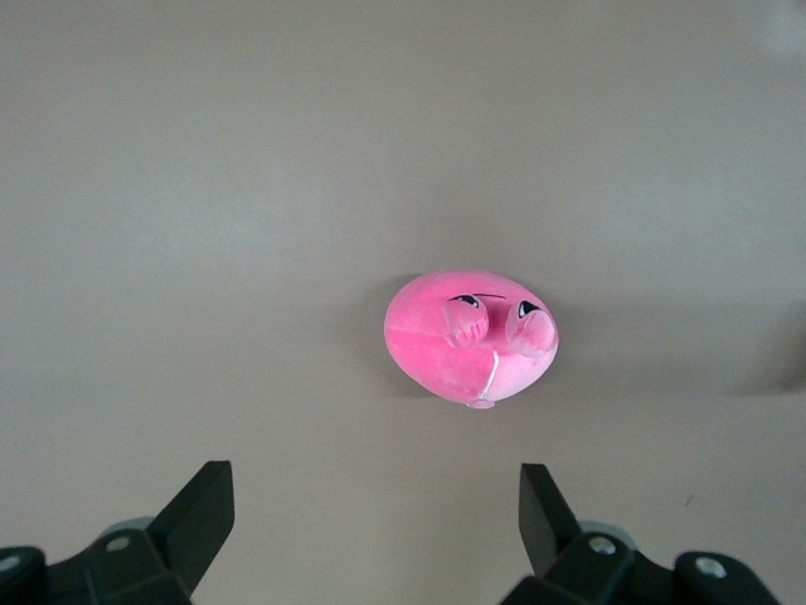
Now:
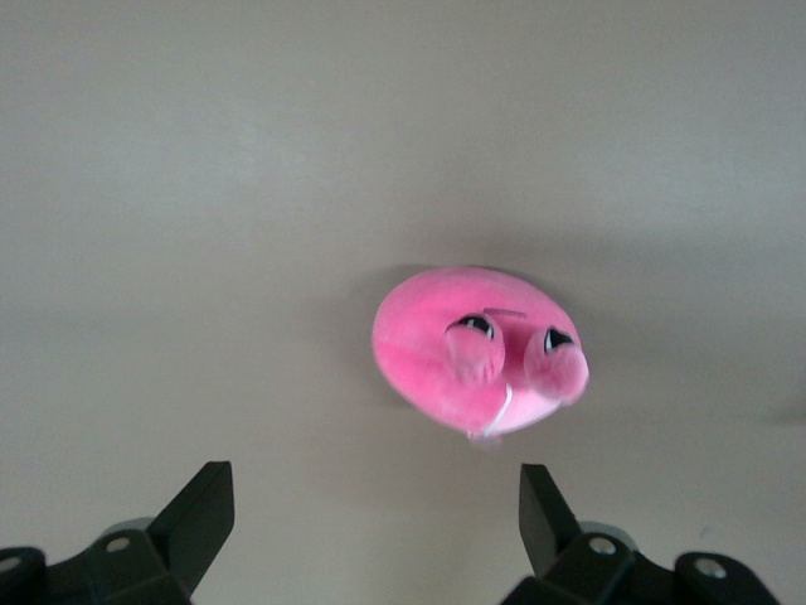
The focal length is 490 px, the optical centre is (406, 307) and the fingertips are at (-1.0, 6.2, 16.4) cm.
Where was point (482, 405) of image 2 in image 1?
[476, 372]
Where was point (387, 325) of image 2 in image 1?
[395, 316]
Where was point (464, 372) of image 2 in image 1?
[456, 335]
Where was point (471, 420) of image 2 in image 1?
[469, 388]
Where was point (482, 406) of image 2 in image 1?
[476, 373]
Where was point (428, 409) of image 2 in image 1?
[433, 384]
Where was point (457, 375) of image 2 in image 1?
[452, 342]
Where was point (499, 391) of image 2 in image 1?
[488, 358]
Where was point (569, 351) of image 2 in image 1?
[538, 312]
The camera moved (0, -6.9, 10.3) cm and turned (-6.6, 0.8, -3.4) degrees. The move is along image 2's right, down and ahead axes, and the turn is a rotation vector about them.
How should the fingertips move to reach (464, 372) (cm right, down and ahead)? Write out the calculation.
Match in image 1: (456, 335)
Lens distortion: small
With the camera's turn undone = (456, 335) rotated by (6.6, -0.8, 3.4) degrees = (449, 281)
Parallax in y = 281 - 372 = -91 px
Pixels from centre = 281 - 307 = -26 px
Depth = (focal length · move down - pixels from centre · move ahead) / parallax = (490 · (-6.9) - (-26) · 10.3) / (-91) = (-3381 - (-267.8)) / (-91) = -3113.2 / (-91) = 34.2 cm
Right of the camera = (x - centre x) · depth / focal length = (464 - 406) · 34.2 / 490 = 4.0 cm
Down from the camera = (y - centre y) · depth / focal length = (372 - 307) · 34.2 / 490 = 4.5 cm
From the fingertips = (right, down, depth) - fingertips = (4.0, 4.5, 34.2) - (-1.0, 6.2, 16.4) = (5.0, -1.7, 17.8) cm
Between the fingers? no
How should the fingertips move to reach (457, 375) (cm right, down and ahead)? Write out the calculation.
Match in image 1: (452, 342)
Lens distortion: small
With the camera's turn undone = (452, 342) rotated by (6.6, -0.8, 3.4) degrees = (445, 288)
Parallax in y = 288 - 375 = -87 px
Pixels from centre = 288 - 307 = -19 px
Depth = (focal length · move down - pixels from centre · move ahead) / parallax = (490 · (-6.9) - (-19) · 10.3) / (-87) = (-3381 - (-195.7)) / (-87) = -3185.3 / (-87) = 36.6 cm
Right of the camera = (x - centre x) · depth / focal length = (457 - 406) · 36.6 / 490 = 3.8 cm
Down from the camera = (y - centre y) · depth / focal length = (375 - 307) · 36.6 / 490 = 5.1 cm
From the fingertips = (right, down, depth) - fingertips = (3.8, 5.1, 36.6) - (-1.0, 6.2, 16.4) = (4.8, -1.1, 20.2) cm
Between the fingers? no
